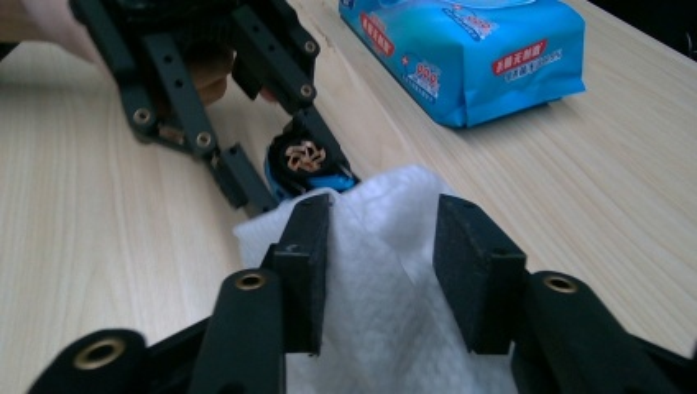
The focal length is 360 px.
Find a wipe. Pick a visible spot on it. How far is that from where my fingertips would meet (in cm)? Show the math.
Where the fingertips would meet: pixel (376, 217), depth ≈ 11.2 cm
Wipe: pixel (482, 56), depth ≈ 22.3 cm
Forward = object depth − fingertip depth = 22.3 − 11.2 = 11.1 cm
Right of the fingertips ≈ 7.5 cm
Down from the fingertips ≈ -9.5 cm
Distance = √(forward² + right² + down²) = √(11.1² + 7.5² + (-9.5)²) = 16.4 cm
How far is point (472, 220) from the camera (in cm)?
8.3
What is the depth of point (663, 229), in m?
0.219
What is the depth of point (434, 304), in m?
0.095
